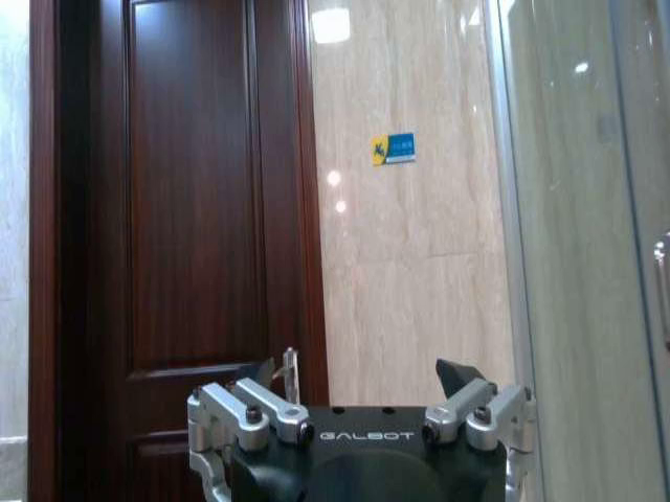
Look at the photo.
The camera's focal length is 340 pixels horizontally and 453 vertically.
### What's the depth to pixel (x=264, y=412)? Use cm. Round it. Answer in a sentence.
The depth of pixel (x=264, y=412) is 14 centimetres.

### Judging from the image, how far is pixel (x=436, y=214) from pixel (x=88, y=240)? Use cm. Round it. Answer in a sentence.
A string stretched from pixel (x=436, y=214) to pixel (x=88, y=240) would measure 106 centimetres.

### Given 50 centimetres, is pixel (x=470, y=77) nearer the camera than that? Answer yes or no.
No

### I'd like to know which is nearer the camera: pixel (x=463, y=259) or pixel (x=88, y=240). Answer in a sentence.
Out of pixel (x=463, y=259) and pixel (x=88, y=240), closest to the camera is pixel (x=463, y=259).

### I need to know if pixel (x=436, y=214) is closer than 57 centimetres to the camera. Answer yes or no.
No

